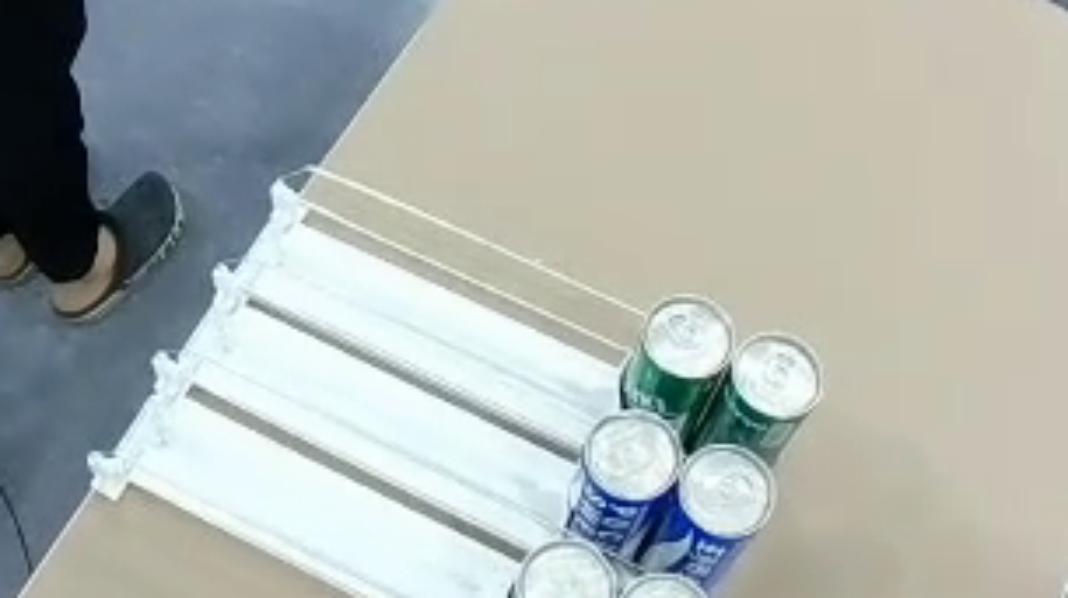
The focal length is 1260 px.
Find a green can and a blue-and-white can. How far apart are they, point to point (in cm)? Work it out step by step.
Green can: pixel (674, 372), depth ≈ 66.5 cm
Blue-and-white can: pixel (712, 515), depth ≈ 62.8 cm
Gap across the image ≈ 7.5 cm
Depth gap = 66.5 − 62.8 = 3.7 cm
Total distance = √(gap across the image² + depth gap²) = √(7.5² + 3.7²) = 8.4 cm
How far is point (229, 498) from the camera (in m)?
0.784
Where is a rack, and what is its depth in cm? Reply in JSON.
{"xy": [379, 410], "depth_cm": 80.7}
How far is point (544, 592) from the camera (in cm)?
63.2
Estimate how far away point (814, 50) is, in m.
0.934
